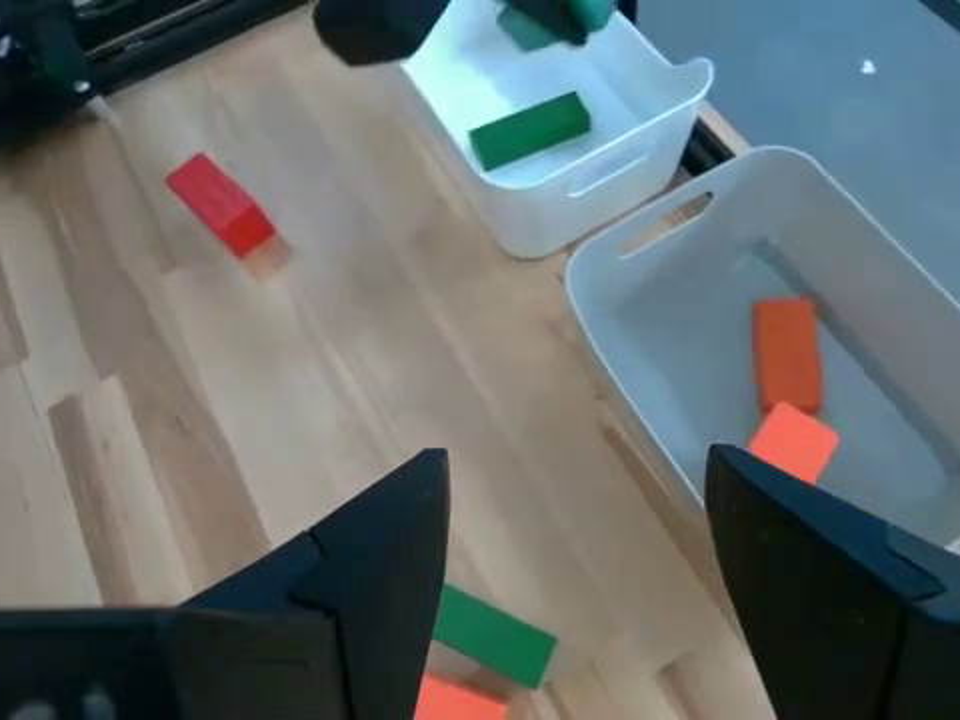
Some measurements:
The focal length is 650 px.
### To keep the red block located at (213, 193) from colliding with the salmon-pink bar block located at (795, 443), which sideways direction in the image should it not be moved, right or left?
right

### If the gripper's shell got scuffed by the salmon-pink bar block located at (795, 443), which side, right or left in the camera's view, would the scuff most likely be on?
right

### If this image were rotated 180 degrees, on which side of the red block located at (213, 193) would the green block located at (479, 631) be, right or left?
left

